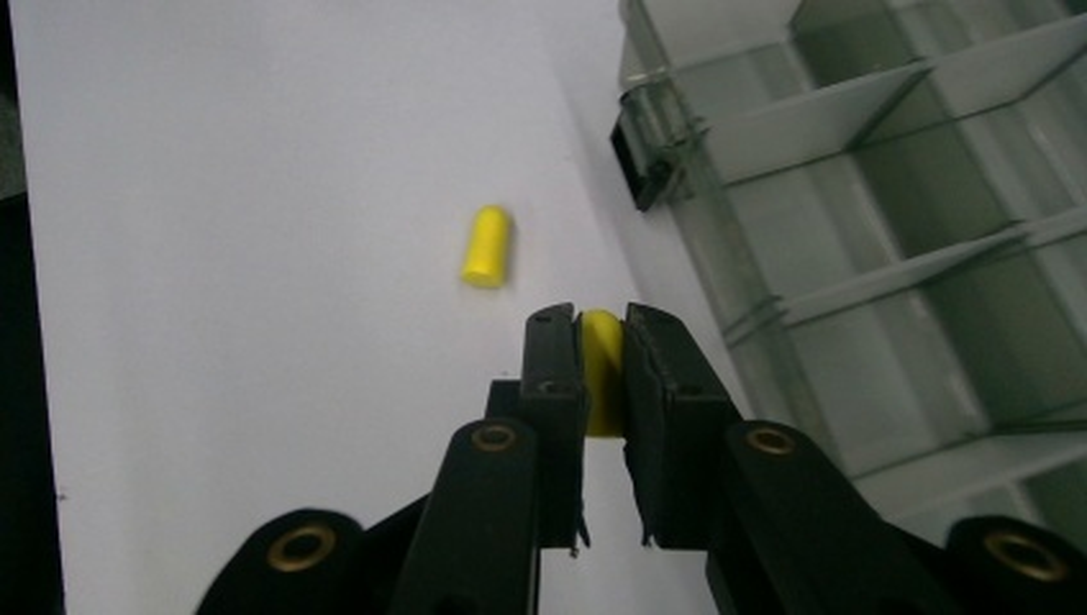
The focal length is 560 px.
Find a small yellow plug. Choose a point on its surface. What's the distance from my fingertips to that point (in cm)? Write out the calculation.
Where the fingertips would meet: pixel (586, 339), depth ≈ 11.2 cm
Small yellow plug: pixel (603, 367), depth ≈ 9.0 cm
Forward = object depth − fingertip depth = 9.0 − 11.2 = -2.2 cm
Right of the fingertips ≈ 0.1 cm
Down from the fingertips ≈ 0.3 cm
Straight-line distance = √(forward² + right² + down²) = √((-2.2)² + 0.1² + 0.3²) = 2.2 cm
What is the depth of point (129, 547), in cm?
15.4
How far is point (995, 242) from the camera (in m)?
0.13
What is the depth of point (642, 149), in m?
0.15
